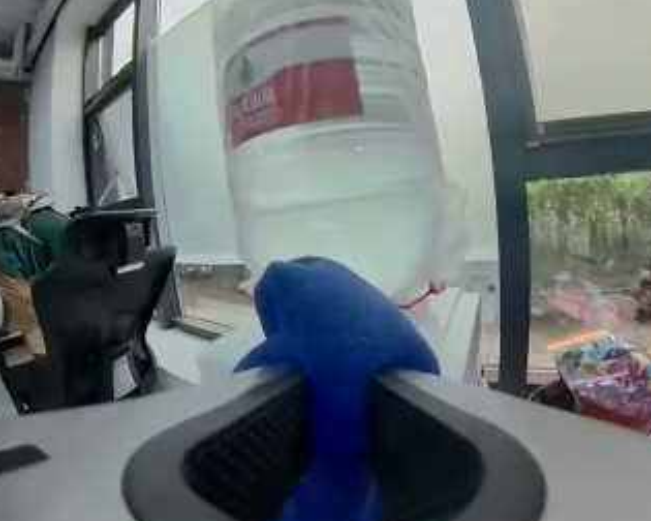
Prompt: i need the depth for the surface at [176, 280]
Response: Roughly 1.690 m.

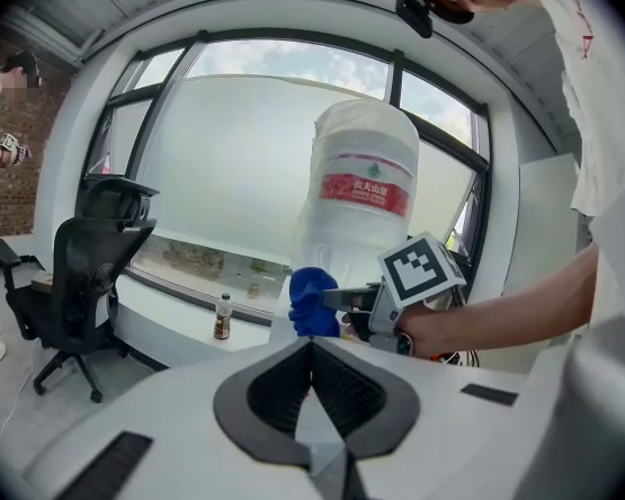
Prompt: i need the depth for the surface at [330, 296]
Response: Roughly 0.249 m.

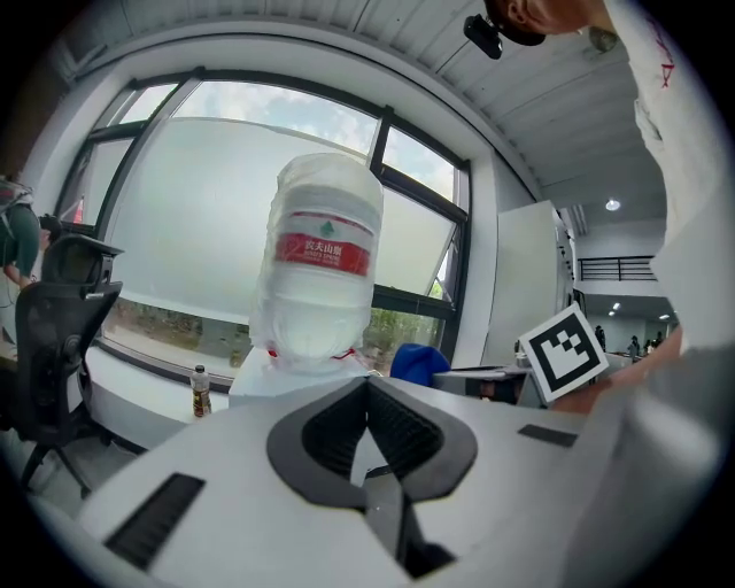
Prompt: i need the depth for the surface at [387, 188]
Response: Roughly 1.136 m.

